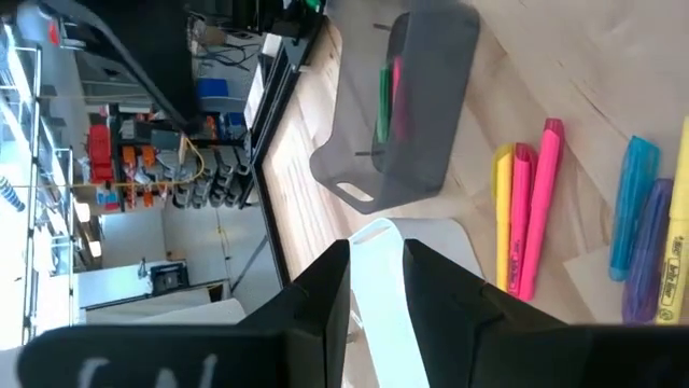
- Which way should the camera pan to push the pink marker at column 553, row 133 further from the centre of the view, right or left?
= left
- Held up as a printed transparency and seen from its printed side, which side of the yellow marker at column 669, row 314 would the pink marker at column 553, row 133 be on, right or left?
= left
- If the photo were rotated a quarter turn clockwise, would the yellow marker at column 669, row 314 end up nearer the top or bottom?
= bottom
